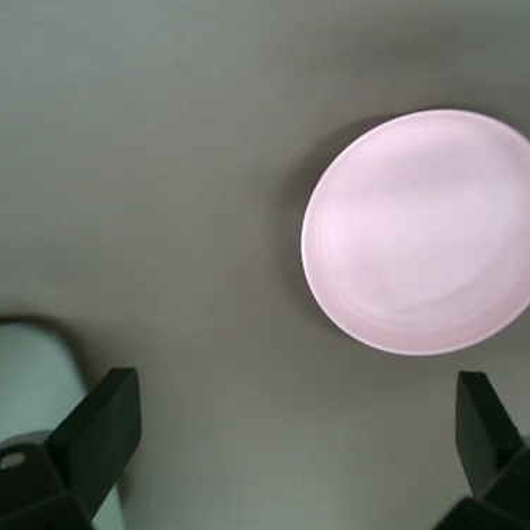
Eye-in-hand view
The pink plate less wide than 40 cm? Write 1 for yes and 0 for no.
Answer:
1
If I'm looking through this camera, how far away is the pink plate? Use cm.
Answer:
43.7 cm
